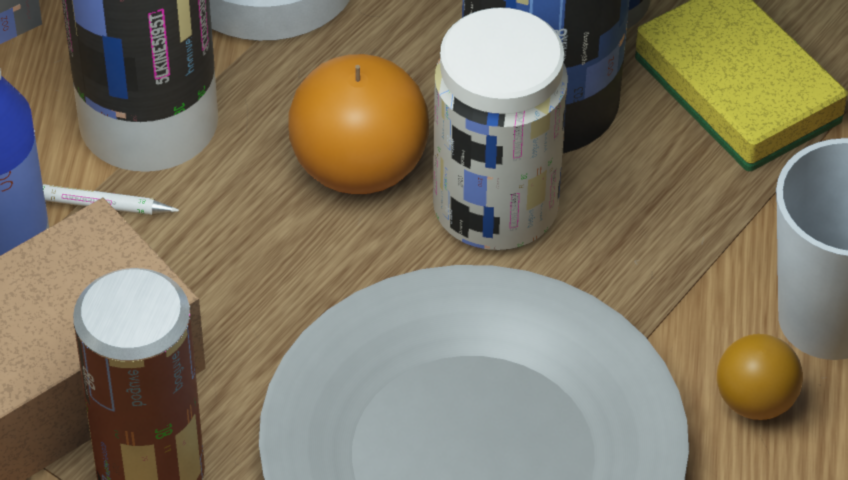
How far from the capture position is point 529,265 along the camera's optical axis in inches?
56.97

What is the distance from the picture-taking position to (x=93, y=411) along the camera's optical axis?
1.293 m

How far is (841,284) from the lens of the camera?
53.19 inches

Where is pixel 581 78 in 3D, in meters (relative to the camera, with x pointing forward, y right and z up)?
(1.453, 0.083, 0.085)

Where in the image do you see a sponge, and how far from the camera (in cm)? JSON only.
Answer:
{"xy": [741, 78], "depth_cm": 149.7}

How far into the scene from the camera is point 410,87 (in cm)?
144.6

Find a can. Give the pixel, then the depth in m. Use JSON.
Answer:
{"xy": [139, 377], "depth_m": 1.256}

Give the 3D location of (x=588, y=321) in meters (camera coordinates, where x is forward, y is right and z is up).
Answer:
(1.402, 0.083, -0.041)

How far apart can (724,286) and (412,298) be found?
165 millimetres

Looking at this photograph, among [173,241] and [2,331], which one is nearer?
[2,331]

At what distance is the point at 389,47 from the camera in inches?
60.81

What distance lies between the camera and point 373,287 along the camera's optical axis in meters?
1.410

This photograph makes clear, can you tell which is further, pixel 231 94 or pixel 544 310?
pixel 231 94

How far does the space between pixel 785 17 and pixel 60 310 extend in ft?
1.523

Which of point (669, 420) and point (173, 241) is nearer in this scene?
point (669, 420)

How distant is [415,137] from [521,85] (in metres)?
0.099

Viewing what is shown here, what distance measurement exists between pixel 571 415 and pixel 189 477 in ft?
0.638

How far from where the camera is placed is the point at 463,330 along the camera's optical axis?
140.9 cm

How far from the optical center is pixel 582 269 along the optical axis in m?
1.446
